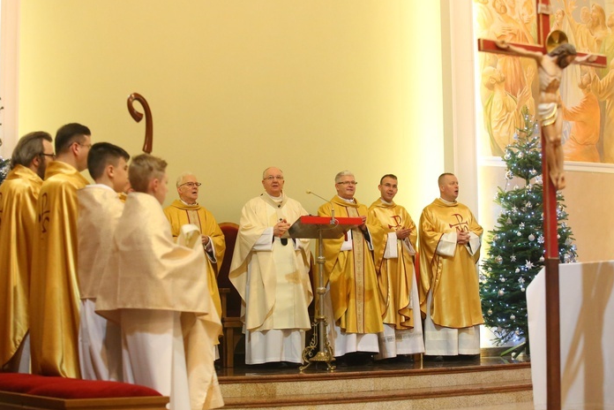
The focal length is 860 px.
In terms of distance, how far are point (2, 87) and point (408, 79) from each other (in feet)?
17.5

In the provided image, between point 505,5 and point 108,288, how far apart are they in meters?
9.36

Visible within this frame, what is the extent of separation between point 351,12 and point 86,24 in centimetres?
354

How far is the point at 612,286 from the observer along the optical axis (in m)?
4.24

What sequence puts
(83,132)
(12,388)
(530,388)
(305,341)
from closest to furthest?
(12,388)
(83,132)
(530,388)
(305,341)

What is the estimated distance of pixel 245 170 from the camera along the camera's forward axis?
35.8 ft

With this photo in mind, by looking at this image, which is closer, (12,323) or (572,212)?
(12,323)

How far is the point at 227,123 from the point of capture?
10.9m

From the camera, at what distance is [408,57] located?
1199 cm

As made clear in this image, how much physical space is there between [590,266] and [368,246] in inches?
206

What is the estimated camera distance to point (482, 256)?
11.7 m

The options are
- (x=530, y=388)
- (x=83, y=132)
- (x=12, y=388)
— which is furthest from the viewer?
(x=530, y=388)

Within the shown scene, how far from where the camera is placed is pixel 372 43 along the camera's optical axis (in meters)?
11.8

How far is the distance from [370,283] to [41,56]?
15.3 feet

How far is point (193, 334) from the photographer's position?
467 cm

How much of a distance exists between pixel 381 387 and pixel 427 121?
4.71 metres

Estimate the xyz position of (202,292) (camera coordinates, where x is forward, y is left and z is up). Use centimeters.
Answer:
(450, 54, -45)

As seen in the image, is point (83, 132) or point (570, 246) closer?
point (83, 132)

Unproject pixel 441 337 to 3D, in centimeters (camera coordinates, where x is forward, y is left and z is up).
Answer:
(984, -154, -150)

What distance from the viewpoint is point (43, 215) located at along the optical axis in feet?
16.5

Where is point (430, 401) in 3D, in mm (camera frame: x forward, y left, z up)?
(8118, -1158, -1847)

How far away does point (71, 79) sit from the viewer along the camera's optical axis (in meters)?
10.3
